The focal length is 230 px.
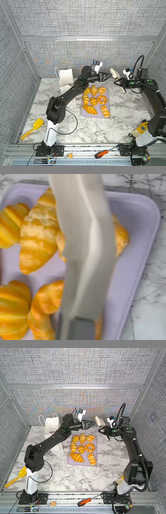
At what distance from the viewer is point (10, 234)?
0.390m

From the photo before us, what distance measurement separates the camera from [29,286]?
1.289ft

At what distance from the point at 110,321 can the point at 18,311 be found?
0.126m

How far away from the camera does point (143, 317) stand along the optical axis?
0.339 metres

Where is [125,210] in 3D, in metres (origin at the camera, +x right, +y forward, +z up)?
(0.052, 0.374, 0.062)

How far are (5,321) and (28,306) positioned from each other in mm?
44

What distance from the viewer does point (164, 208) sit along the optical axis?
0.364 m

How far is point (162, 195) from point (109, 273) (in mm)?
321

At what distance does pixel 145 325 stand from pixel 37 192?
0.844 ft

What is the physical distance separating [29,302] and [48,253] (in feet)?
0.263

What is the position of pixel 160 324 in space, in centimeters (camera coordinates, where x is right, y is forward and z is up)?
(8.1, 33.3, -7.3)

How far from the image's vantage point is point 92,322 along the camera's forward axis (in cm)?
6.9

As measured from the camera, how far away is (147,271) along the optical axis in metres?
0.349

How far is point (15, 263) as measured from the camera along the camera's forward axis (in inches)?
16.21

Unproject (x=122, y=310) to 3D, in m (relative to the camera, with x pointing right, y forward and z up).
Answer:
(0.043, 0.343, -0.064)

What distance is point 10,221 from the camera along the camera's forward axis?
0.387 metres

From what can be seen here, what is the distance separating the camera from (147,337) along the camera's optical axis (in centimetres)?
33.3
